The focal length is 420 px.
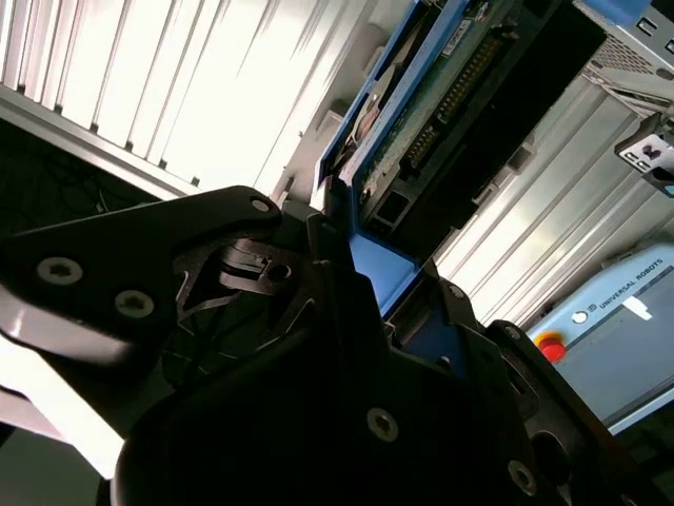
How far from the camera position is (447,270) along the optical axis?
20.03 inches

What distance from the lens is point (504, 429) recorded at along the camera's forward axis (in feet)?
0.257

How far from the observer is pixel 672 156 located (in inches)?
11.85

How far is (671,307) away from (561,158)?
0.756 feet

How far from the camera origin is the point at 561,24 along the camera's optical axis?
106 millimetres

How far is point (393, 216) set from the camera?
132 millimetres

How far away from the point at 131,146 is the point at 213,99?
11.1cm

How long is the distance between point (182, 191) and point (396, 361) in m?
0.443

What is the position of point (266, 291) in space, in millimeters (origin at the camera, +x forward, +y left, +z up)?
(111, 18, -11)

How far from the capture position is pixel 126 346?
0.064 meters

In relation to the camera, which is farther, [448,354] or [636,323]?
[636,323]

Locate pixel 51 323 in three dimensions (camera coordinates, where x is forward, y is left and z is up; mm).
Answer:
(62, 43, -11)

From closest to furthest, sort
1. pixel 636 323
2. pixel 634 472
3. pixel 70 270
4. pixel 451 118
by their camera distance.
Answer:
1. pixel 70 270
2. pixel 634 472
3. pixel 451 118
4. pixel 636 323

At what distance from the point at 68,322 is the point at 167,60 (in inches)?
16.58

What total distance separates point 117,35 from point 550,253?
0.522 metres

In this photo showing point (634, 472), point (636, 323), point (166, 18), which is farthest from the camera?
point (636, 323)

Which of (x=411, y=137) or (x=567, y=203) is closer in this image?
(x=411, y=137)

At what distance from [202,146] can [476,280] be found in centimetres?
35.8

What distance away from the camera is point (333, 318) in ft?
0.271

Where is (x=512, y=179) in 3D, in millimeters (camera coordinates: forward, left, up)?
(453, -193, 78)

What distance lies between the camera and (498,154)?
0.121m

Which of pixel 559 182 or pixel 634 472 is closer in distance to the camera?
pixel 634 472

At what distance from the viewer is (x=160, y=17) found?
0.392 m
